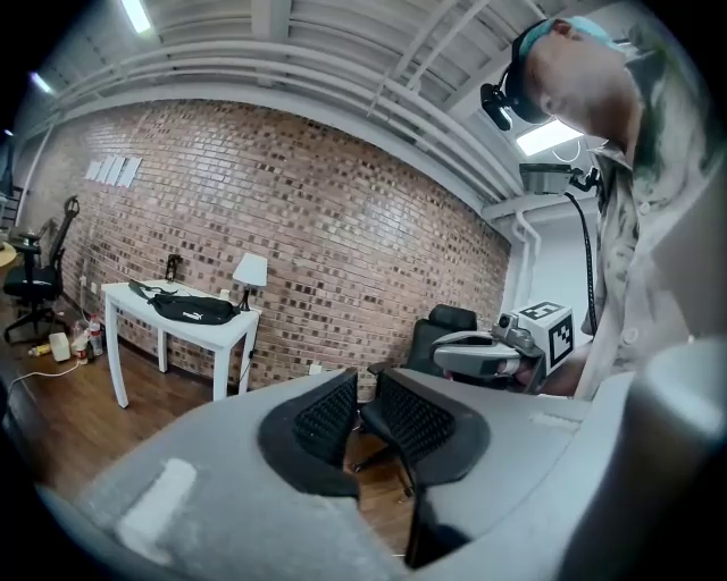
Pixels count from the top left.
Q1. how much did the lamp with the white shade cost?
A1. can't tell from the photo

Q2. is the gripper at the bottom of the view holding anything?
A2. no, there's nothing between its black jaws.

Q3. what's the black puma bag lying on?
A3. the white table

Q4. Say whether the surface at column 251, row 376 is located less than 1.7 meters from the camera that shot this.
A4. Yes.

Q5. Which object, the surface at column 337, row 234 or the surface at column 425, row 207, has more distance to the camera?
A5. The surface at column 425, row 207 is further.

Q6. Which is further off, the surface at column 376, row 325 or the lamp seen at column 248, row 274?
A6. The surface at column 376, row 325 sits farther back.

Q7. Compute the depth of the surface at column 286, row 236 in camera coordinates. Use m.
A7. Its depth is about 1.15 meters.

